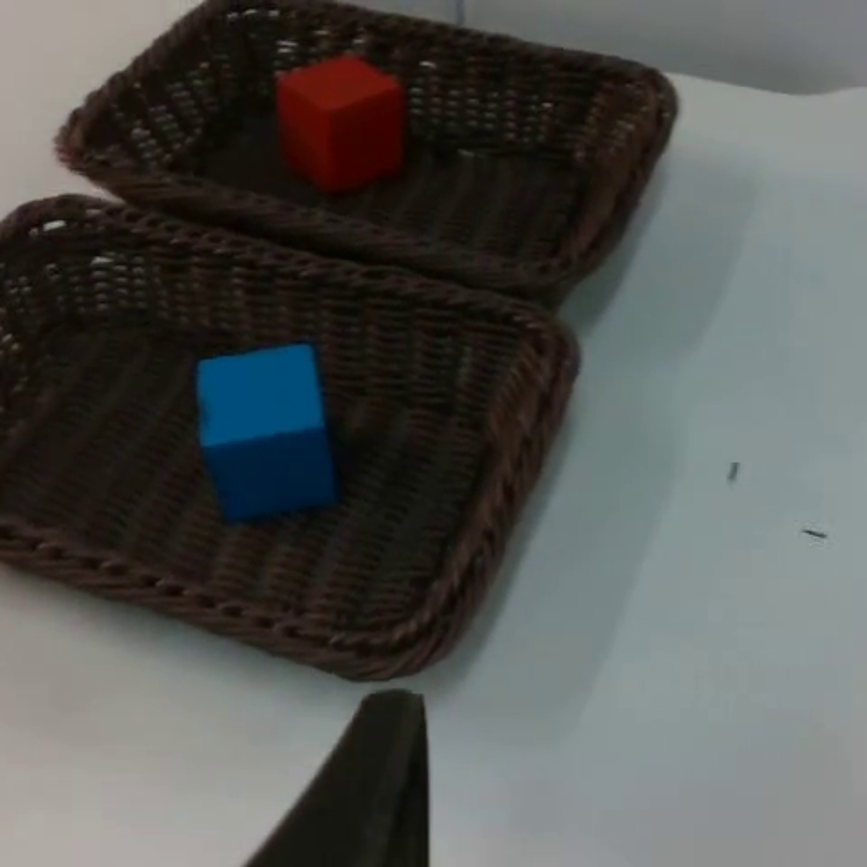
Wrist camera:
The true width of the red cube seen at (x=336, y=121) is 7.1 cm.
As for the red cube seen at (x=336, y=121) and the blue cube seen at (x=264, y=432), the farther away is the red cube.
